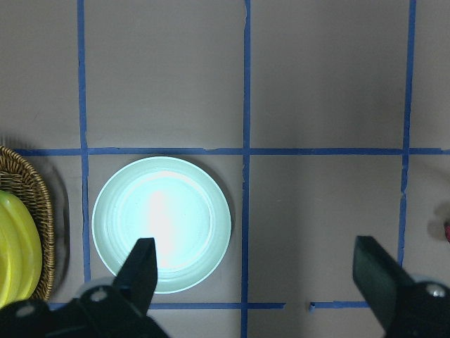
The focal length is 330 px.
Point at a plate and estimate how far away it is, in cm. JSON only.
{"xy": [159, 197], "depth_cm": 48.2}
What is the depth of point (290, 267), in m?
0.502
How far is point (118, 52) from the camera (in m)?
0.474
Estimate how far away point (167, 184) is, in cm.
48.0
